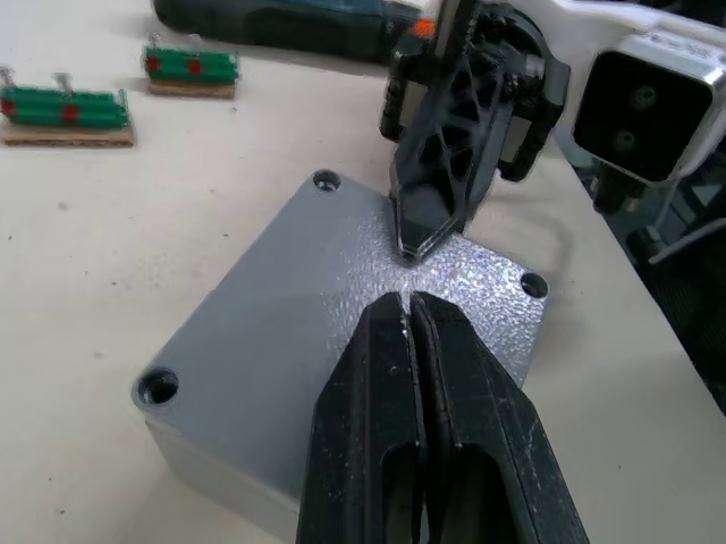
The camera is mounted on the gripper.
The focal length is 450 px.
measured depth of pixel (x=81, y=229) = 167 millimetres.
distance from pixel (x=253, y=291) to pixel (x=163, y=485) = 64 millimetres.
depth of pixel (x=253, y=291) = 104 millimetres.
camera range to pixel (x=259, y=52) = 286 millimetres.
